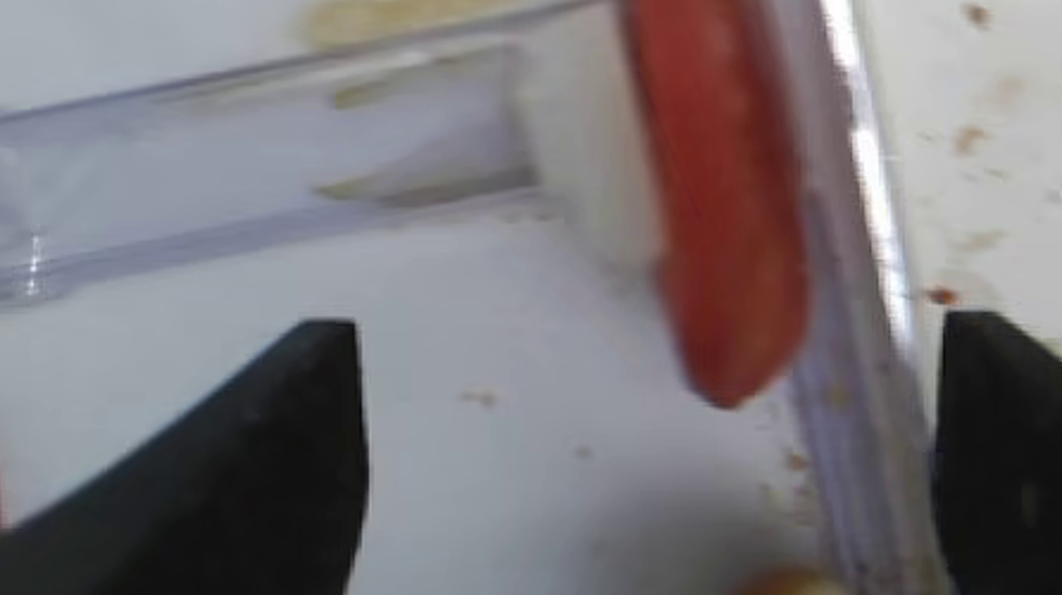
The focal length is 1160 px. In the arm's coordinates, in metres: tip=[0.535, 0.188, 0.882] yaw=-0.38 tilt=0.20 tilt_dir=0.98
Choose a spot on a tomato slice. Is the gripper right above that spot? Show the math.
Tomato slice: pixel (732, 262)
Going straight down, the gripper lands at: (631, 253)
Offset right in the picture ≈ 0.016 m
Offset up in the picture ≈ -0.001 m
Picture right, in the arm's axes = (cos(yaw), sin(yaw)) = (cos(-0.38), sin(-0.38)) = (0.929, -0.371)
Picture up, in the arm's axes = (-sin(yaw), cos(yaw)) = (0.371, 0.929)
Move = offset right * picture right + offset up * picture up = 0.016 * (0.929, -0.371) + (-0.001) * (0.371, 0.929) = (0.014, -0.007) m
Target = tip + move = (0.535, 0.188) + (0.014, -0.007) = (0.549, 0.181) m
Length of the move = sqrt(0.014^2 + (-0.007)^2) = 0.016 m
Lined up (within 0.02 m)? 0.016 < 0.02, so yes
